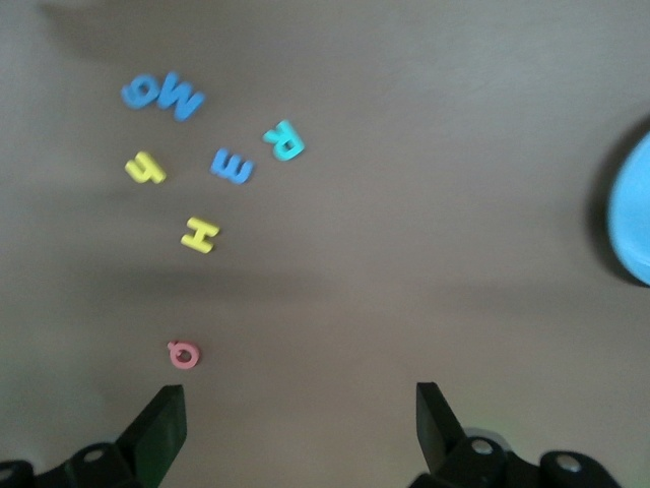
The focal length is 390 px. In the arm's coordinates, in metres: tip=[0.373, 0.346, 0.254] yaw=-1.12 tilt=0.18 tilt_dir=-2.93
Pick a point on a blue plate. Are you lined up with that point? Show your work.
Blue plate: pixel (628, 212)
Spot straight below the gripper: (325, 231)
Error right in the image ~ 0.306 m
Error up in the image ~ 0.020 m
Image right, in the arm's axes = (cos(yaw), sin(yaw)) = (cos(-1.12), sin(-1.12)) = (0.436, -0.900)
Image up, in the arm's axes = (-sin(yaw), cos(yaw)) = (0.900, 0.436)
Move = error right * image right + error up * image up = 0.306 * (0.436, -0.900) + 0.020 * (0.900, 0.436) = (0.151, -0.267) m
Target = tip + move = (0.373, 0.346) + (0.151, -0.267) = (0.524, 0.079) m
Distance to move = sqrt(0.151**2 + (-0.267)**2) = 0.307 m
Lined up (within 0.02 m)? 0.307 >= 0.02, so no
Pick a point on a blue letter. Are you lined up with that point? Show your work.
Blue letter: pixel (173, 94)
Spot straight below the gripper: (325, 231)
Error right in the image ~ -0.141 m
Error up in the image ~ 0.137 m
Image right, in the arm's axes = (cos(yaw), sin(yaw)) = (cos(-1.12), sin(-1.12)) = (0.436, -0.900)
Image up, in the arm's axes = (-sin(yaw), cos(yaw)) = (0.900, 0.436)
Move = error right * image right + error up * image up = -0.141 * (0.436, -0.900) + 0.137 * (0.900, 0.436) = (0.062, 0.187) m
Target = tip + move = (0.373, 0.346) + (0.062, 0.187) = (0.435, 0.533) m
Distance to move = sqrt(0.062**2 + 0.187**2) = 0.197 m
Lined up (within 0.02 m)? 0.197 >= 0.02, so no
